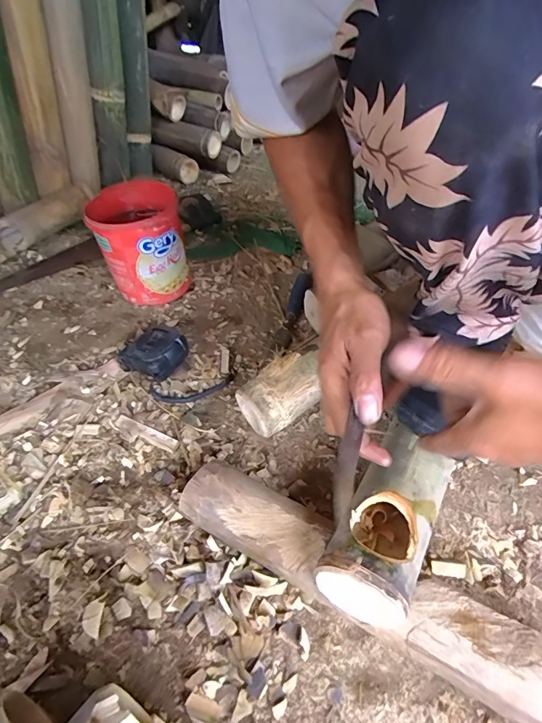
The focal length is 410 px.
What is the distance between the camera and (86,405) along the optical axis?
548 millimetres

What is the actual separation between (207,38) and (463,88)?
1682 millimetres

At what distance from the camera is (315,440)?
51.2 cm

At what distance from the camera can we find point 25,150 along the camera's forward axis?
2.601 ft

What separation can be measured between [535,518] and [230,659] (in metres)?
0.348

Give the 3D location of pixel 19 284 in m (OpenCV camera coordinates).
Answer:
(-0.442, -0.135, 0.716)

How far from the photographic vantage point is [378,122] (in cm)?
18.8

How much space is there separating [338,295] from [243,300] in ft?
1.335

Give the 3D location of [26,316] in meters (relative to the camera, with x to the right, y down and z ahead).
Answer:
(-0.406, -0.075, 0.677)

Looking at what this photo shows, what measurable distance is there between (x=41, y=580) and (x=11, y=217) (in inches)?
26.76

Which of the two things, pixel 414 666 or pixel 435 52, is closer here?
pixel 435 52

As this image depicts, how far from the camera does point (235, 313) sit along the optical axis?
690mm

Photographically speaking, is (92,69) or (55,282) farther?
(92,69)

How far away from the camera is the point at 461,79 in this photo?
15.4 centimetres

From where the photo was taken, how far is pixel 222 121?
1.017m

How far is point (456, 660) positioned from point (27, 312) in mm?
737

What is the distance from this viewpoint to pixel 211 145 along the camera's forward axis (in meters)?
0.983

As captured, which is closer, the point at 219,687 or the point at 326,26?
the point at 326,26

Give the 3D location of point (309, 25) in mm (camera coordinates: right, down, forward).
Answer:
(24, -209, 253)

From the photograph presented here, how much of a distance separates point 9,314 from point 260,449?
1.585 feet

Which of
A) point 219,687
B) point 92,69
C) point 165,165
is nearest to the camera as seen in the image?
point 219,687

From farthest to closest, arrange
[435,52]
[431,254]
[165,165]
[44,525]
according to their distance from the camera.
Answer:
[165,165] > [44,525] > [431,254] > [435,52]

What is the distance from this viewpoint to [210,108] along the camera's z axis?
3.347 ft
